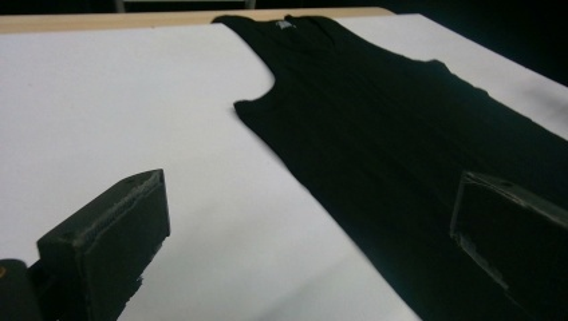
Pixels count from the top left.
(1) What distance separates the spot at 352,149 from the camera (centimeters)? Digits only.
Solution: 26.2
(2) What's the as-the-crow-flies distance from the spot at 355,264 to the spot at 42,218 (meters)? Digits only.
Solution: 0.187
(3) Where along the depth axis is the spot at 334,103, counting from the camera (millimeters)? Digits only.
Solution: 309
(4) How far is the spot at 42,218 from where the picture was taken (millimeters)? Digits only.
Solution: 164
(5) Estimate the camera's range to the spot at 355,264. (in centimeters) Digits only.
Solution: 18.5
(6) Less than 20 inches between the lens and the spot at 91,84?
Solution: yes
